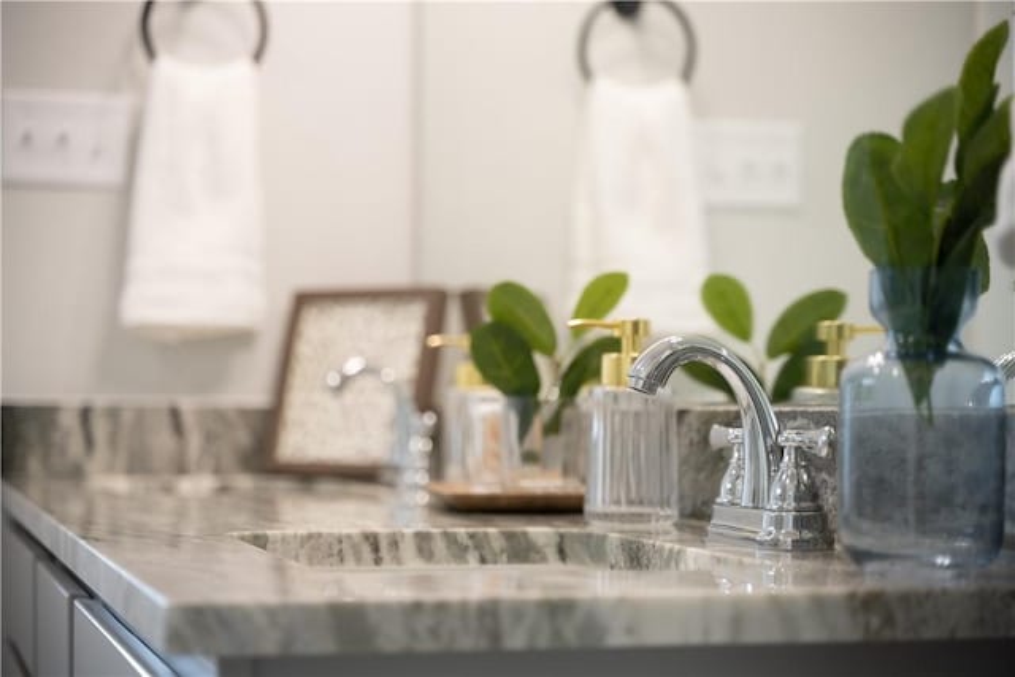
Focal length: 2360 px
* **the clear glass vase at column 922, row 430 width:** 0.12 meters
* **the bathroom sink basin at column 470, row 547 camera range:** 2.11 meters
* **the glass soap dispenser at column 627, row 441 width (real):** 0.08 meters
